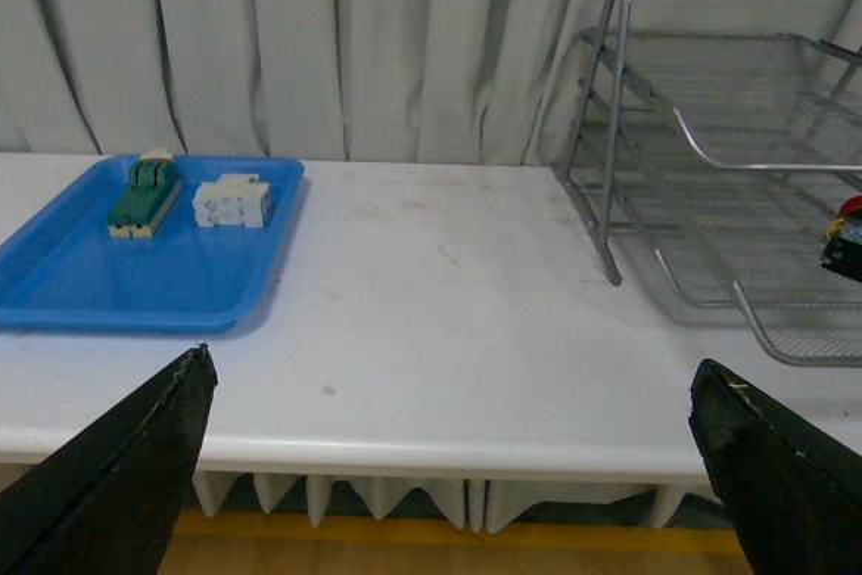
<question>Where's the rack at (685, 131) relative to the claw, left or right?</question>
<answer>Right</answer>
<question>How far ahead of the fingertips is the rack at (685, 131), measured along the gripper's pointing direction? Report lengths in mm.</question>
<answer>Roughly 348 mm</answer>
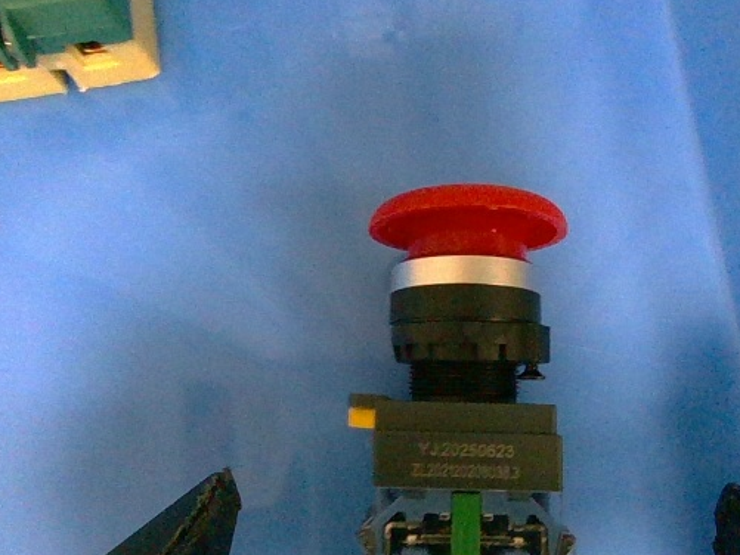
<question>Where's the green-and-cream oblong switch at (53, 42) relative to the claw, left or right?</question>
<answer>Left</answer>
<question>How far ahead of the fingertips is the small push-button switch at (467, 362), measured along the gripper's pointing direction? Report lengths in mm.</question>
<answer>Roughly 11 mm</answer>
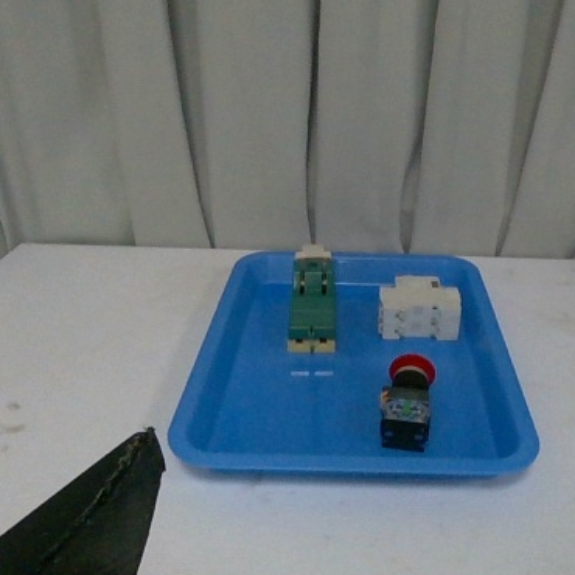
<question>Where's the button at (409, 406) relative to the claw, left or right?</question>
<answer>Right</answer>
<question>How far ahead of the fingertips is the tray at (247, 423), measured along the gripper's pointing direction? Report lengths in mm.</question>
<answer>Roughly 307 mm</answer>
